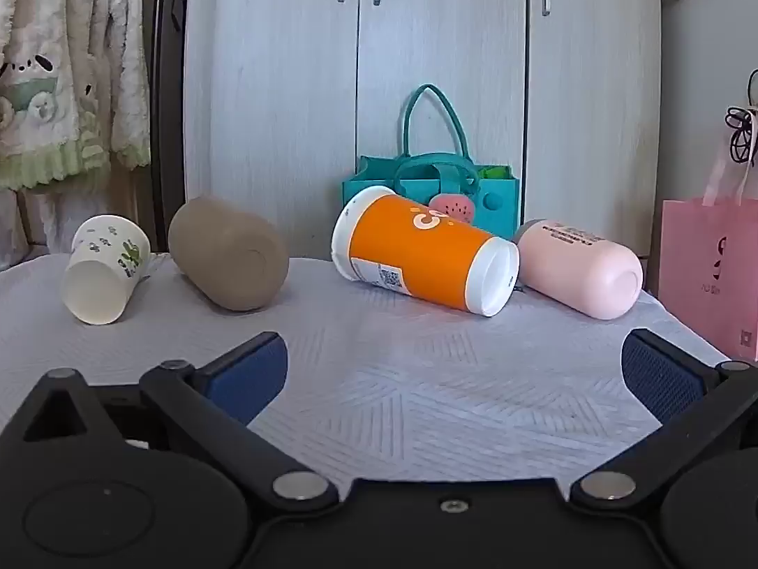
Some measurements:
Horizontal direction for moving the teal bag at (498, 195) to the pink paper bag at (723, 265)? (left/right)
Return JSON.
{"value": "right"}

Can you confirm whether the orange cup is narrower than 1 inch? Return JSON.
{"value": false}

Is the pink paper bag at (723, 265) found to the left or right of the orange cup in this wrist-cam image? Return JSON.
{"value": "right"}

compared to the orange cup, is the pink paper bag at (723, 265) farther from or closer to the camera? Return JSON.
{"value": "farther"}

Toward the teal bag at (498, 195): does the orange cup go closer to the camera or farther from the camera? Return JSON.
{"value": "farther"}

